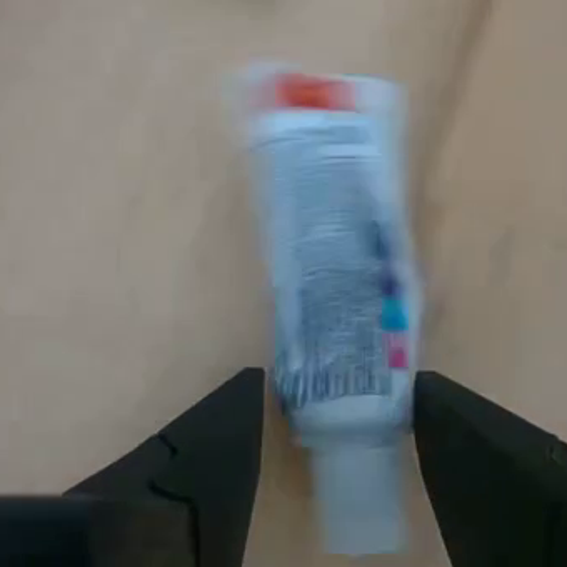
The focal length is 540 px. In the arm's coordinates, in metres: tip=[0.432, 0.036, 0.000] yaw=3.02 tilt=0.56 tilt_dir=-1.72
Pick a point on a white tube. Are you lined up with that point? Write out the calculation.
White tube: at (332, 311)
Spot straight below the gripper: (351, 388)
Gap right in the image ≈ -0.005 m
Gap up in the image ≈ 0.015 m
Image right, in the arm's axes = (cos(yaw), sin(yaw)) = (cos(3.02), sin(3.02)) = (-0.993, 0.121)
Image up, in the arm's axes = (-sin(yaw), cos(yaw)) = (-0.121, -0.993)
Move = gap right × image right + gap up × image up = -0.005 × (-0.993, 0.121) + 0.015 × (-0.121, -0.993) = (0.003, -0.015) m
Goal = tip + move = (0.432, 0.036) + (0.003, -0.015) = (0.435, 0.021) m
Length of the move = √(0.003² + (-0.015)²) = 0.015 m
Lined up (within 0.02 m)? 0.015 < 0.02, so yes
